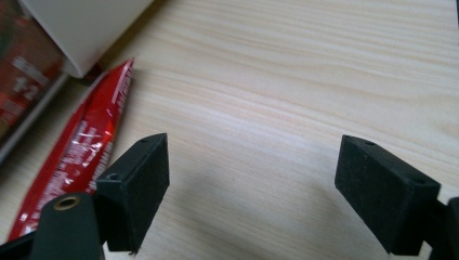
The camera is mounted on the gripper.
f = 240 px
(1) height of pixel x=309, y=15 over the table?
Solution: 0.0 cm
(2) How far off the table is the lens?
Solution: 11.0 cm
